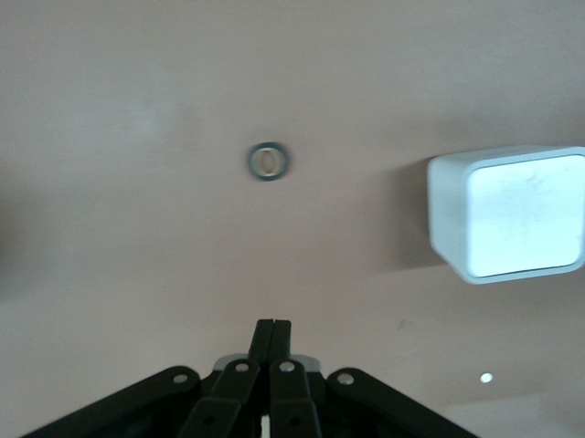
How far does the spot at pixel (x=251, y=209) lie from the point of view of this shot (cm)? 51.5 centimeters.
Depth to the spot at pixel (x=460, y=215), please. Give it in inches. 15.8 inches.
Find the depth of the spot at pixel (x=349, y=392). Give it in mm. 103 millimeters.
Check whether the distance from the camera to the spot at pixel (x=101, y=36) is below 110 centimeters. Yes.
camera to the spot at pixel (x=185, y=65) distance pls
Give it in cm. 46.0 centimeters.
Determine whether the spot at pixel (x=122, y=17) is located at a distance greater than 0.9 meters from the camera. No.
